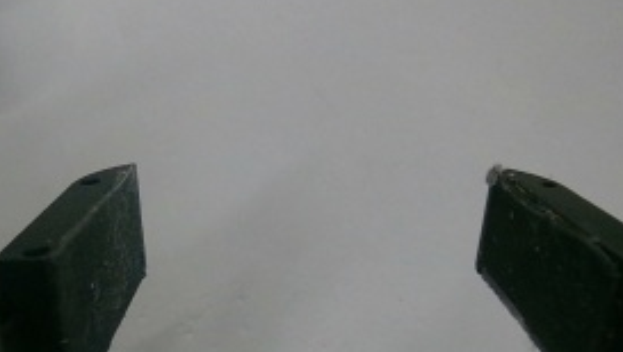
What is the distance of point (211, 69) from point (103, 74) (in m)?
0.042

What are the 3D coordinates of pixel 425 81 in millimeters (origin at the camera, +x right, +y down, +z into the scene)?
(53, -44, 238)

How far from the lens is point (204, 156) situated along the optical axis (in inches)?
7.27

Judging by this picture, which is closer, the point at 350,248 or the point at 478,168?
the point at 350,248

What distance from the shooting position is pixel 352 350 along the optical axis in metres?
0.161

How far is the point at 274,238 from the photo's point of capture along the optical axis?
6.87 inches

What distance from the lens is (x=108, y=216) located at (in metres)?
0.090

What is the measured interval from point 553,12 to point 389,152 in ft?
0.507

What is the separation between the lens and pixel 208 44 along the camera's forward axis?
0.214 m

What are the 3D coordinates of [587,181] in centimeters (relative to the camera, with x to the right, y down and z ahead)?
(12.4, 0.3, 23.1)

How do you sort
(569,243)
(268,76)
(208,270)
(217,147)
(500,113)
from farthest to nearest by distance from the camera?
1. (500,113)
2. (268,76)
3. (217,147)
4. (208,270)
5. (569,243)

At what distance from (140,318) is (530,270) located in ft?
0.368

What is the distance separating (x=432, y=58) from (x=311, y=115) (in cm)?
7.6

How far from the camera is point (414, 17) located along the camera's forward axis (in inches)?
10.19

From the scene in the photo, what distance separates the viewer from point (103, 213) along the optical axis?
8.8 cm

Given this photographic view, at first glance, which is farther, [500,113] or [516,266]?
[500,113]

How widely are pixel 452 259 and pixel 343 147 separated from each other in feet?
0.201

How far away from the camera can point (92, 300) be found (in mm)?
81

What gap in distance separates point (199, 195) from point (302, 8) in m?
0.114

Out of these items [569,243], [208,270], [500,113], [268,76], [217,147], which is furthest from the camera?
[500,113]

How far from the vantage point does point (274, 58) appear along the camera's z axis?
0.220m

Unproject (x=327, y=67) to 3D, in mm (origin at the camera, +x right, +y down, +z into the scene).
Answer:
(7, -48, 226)

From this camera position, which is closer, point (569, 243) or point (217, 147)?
point (569, 243)
